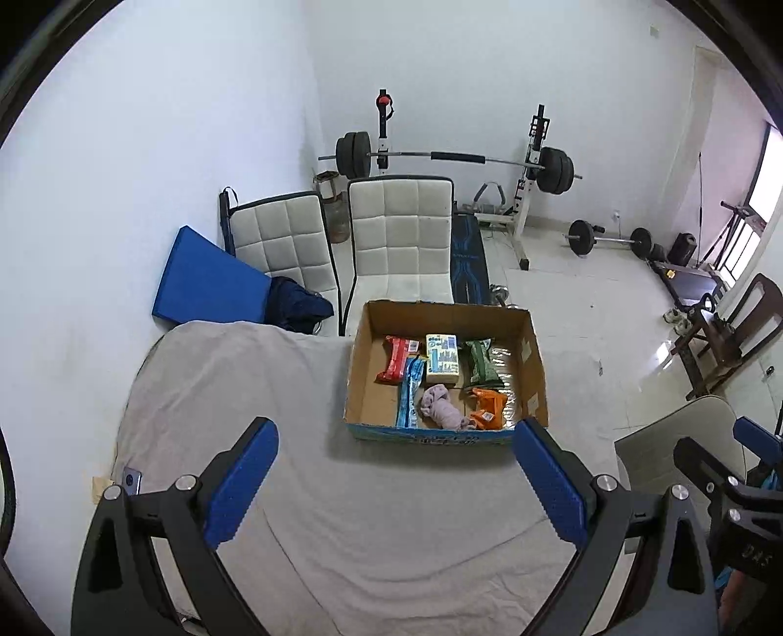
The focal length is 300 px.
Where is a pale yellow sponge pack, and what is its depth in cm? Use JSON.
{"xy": [441, 358], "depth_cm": 54.7}
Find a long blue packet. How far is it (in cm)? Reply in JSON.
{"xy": [408, 391], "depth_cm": 52.4}
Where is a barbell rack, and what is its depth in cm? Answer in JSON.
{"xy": [457, 157], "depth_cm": 148.9}
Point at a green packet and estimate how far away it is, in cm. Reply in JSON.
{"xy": [480, 363], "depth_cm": 52.7}
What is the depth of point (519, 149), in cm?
163.2
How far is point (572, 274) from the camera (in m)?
1.82
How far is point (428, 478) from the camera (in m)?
0.46
